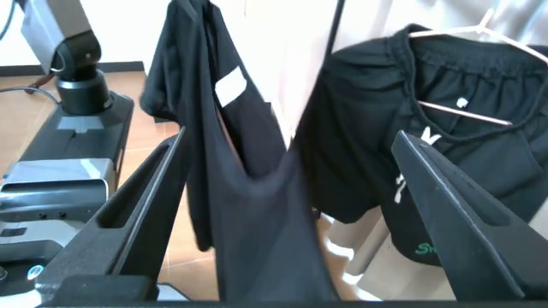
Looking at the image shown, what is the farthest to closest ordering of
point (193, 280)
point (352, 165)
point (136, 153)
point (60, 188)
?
point (136, 153), point (193, 280), point (352, 165), point (60, 188)

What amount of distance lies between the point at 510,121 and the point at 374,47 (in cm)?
25.7

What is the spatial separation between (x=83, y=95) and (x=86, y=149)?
0.342ft

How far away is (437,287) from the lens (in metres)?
0.809

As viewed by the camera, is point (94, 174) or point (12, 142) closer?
point (94, 174)

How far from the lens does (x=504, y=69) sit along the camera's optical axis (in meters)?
0.426

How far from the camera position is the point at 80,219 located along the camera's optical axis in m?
0.406

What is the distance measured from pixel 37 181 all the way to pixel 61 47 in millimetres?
218

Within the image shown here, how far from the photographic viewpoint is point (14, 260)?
351mm

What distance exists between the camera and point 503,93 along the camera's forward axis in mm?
446

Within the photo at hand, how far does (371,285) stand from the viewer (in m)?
1.067

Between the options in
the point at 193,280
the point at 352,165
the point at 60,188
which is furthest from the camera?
the point at 193,280

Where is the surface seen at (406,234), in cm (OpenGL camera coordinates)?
(30.7, -18.1, -62.5)

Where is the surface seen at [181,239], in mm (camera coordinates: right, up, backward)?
(-392, -366, -1188)

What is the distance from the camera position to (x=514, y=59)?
1.368 ft

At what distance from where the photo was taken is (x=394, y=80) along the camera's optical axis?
469mm

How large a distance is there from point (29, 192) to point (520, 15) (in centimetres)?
88.1

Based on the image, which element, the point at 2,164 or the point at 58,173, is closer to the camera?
the point at 58,173

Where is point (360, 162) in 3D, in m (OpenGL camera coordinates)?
(0.181, -0.013, -0.559)

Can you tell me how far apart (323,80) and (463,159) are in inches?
10.89

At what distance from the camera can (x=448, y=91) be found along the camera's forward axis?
1.548 ft
